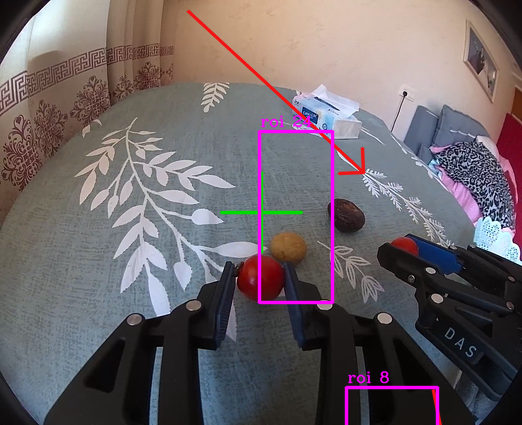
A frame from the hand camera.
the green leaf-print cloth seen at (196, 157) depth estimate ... 23.6 cm.
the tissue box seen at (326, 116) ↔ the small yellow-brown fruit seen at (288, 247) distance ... 28.1 cm.
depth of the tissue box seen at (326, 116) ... 31.4 cm.
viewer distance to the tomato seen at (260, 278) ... 10.6 cm.
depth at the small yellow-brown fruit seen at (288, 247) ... 14.5 cm.
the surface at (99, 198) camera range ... 16.6 cm.
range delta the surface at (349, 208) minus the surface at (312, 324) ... 11.4 cm.
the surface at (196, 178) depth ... 21.1 cm.
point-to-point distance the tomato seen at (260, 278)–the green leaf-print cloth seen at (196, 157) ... 18.6 cm.
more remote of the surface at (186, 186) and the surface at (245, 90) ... The surface at (245, 90).
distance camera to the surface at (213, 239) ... 16.2 cm.
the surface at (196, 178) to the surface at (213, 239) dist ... 8.4 cm.
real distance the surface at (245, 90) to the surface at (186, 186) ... 35.5 cm.
